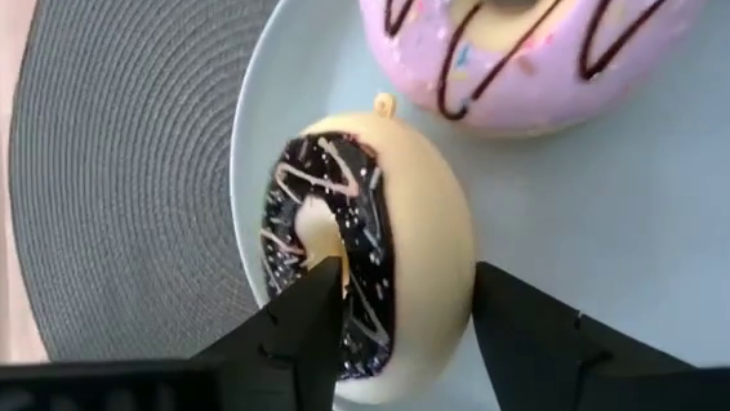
- The cream underside near (441, 266) — depth?
- 3.8 inches
- I need to know if the point at (61, 190) is closer than 7.9 inches to the camera. Yes or no?
- no
- What is the Euclidean distance between the chocolate-frosted donut near (359, 259) and the point at (232, 83)?
- 5.5 inches
- The point at (56, 18) and the cream underside near (441, 266): distance?
- 11.2 inches
- Estimate the camera's range to the point at (324, 26).
- 6.4 inches
- What's the z-distance of the chocolate-frosted donut near (359, 259) from the camera?
- 3.9 inches
- Work out how far the point at (218, 273) is from the camera's viewpoint.
- 8.4 inches
